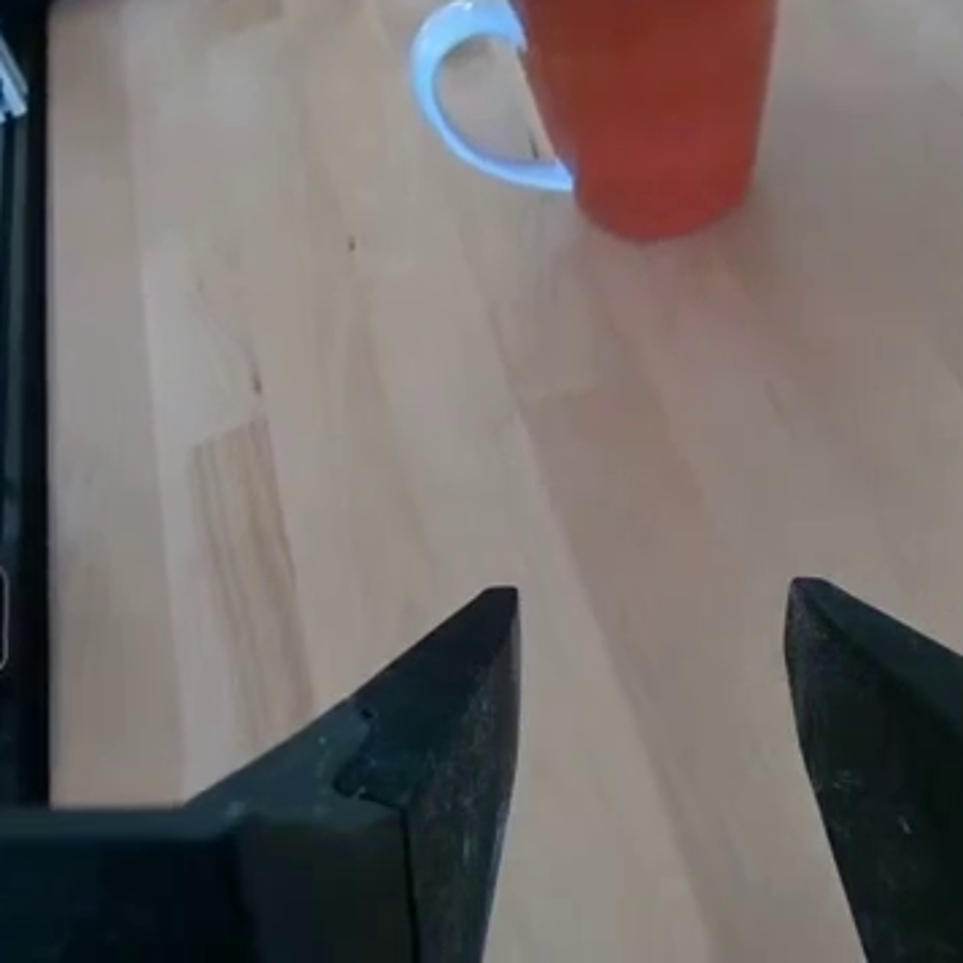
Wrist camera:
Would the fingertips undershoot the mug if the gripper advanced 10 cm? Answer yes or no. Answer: Yes
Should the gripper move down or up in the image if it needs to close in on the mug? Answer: Up
